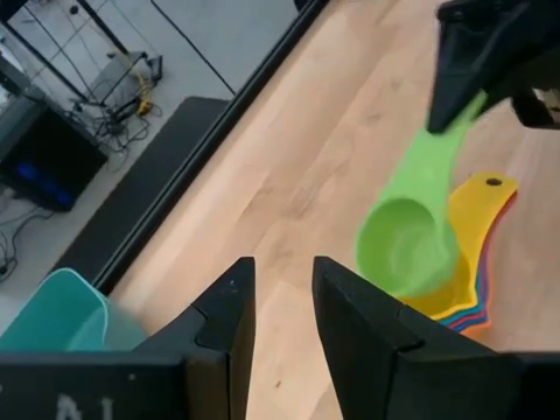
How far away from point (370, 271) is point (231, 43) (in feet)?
8.913

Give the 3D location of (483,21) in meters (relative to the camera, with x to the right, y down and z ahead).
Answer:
(0.113, -0.105, 0.220)

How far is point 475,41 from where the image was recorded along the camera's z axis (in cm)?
22.5

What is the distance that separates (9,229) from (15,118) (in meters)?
0.890

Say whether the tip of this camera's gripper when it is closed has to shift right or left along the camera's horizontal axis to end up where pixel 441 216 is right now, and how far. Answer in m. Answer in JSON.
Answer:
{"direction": "right", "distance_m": 0.089}

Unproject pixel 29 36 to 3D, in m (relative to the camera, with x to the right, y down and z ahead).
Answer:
(-1.723, -1.196, 2.451)

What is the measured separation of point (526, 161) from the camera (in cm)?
35.1

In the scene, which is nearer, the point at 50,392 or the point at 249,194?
the point at 50,392

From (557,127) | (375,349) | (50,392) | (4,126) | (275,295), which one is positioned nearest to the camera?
(50,392)

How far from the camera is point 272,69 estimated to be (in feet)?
1.950

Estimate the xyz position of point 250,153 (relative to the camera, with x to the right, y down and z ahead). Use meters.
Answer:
(-0.041, -0.077, 0.515)

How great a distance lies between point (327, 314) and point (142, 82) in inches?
120.20

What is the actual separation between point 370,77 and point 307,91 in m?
0.087

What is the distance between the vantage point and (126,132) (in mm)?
2610

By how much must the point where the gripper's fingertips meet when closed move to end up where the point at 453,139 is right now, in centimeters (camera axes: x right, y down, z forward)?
(9.8, -6.0, 11.5)

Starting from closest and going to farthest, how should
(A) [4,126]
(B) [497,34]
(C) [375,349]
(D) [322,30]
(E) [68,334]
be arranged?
1. (C) [375,349]
2. (B) [497,34]
3. (E) [68,334]
4. (D) [322,30]
5. (A) [4,126]

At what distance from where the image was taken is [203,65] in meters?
2.652

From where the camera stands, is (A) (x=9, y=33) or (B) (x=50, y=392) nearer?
(B) (x=50, y=392)

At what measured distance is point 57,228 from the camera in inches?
91.44

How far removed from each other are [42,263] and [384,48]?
2.370 metres

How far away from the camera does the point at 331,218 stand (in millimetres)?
402

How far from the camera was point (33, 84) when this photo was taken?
226.0 cm

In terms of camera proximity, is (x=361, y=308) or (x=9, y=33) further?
(x=9, y=33)

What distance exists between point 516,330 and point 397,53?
365 mm

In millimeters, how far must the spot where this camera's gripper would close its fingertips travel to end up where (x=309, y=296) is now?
262

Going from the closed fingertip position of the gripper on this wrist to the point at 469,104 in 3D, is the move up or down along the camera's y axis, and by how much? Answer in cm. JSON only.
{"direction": "up", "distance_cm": 8.1}

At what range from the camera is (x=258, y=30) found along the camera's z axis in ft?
8.470
